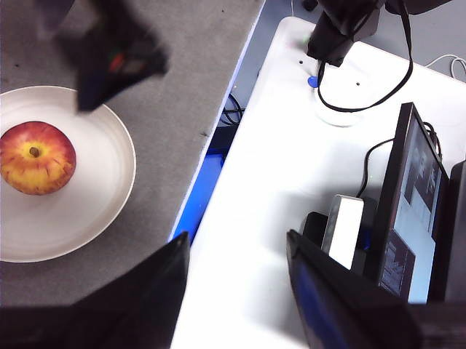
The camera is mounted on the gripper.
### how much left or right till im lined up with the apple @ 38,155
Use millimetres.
197 millimetres left

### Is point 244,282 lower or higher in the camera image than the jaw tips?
lower

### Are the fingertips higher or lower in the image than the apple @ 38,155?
lower

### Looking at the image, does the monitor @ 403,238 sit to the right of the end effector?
yes

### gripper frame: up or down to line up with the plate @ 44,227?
down

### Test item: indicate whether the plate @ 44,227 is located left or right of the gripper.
left

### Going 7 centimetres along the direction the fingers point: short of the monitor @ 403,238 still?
yes

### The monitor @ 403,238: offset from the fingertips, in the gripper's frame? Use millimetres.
157 millimetres right, then 95 millimetres down, then 159 millimetres forward

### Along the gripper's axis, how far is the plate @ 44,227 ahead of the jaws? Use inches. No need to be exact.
8 inches

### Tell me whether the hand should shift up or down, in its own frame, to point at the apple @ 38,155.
down

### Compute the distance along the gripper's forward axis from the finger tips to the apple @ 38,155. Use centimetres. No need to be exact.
20 centimetres

